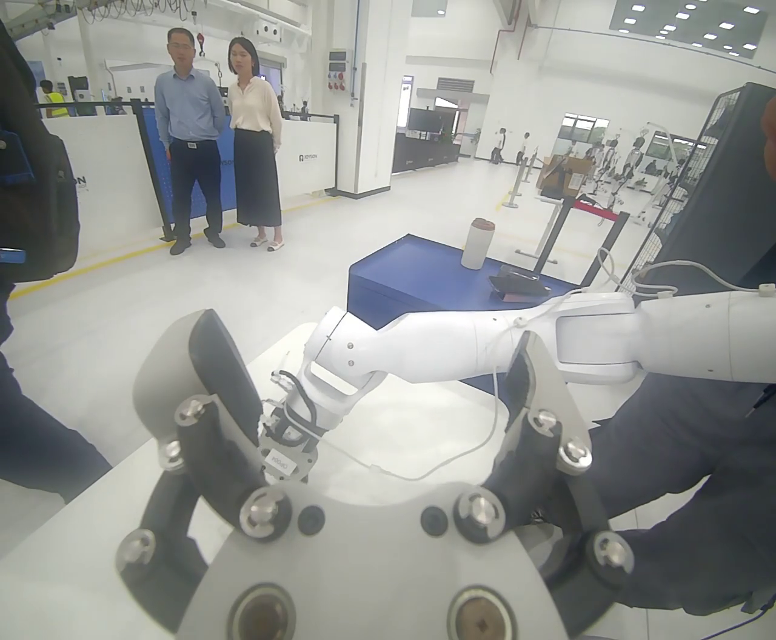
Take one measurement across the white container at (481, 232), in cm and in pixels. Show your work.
Physical span ≈ 15.6 cm
Edge pixels: (469, 268), (485, 220)
Apparent span = √((485 - 469)² + (268 - 220)²) = 51 px
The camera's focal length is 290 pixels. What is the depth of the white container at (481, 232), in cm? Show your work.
Distance from the camera = focal length × physical span / apparent span = 290 × 15.6 / 51 = 88.7 cm
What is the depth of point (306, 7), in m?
3.65
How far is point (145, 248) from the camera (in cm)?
267.6
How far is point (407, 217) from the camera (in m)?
4.10
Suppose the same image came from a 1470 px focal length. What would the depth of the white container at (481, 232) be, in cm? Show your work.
Distance from the camera = focal length × physical span / apparent span = 1470 × 15.6 / 51 = 449.6 cm
